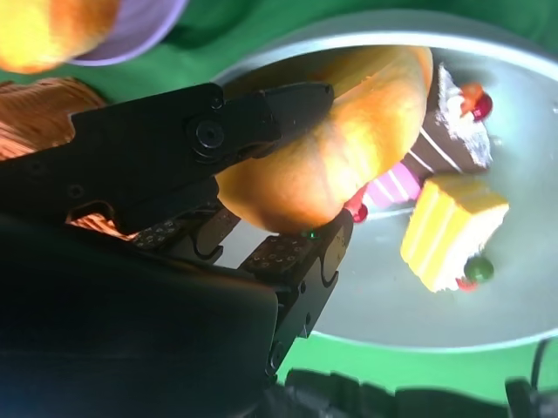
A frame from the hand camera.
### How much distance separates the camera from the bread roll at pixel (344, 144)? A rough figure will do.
0.11 m

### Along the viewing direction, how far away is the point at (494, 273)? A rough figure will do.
0.19 m

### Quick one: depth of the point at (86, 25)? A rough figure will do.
0.15 m

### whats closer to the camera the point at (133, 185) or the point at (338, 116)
the point at (133, 185)

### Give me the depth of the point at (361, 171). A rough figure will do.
0.12 m

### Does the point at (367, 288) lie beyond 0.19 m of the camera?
yep

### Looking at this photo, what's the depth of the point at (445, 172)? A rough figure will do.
0.19 m

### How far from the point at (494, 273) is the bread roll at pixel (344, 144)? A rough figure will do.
0.14 m

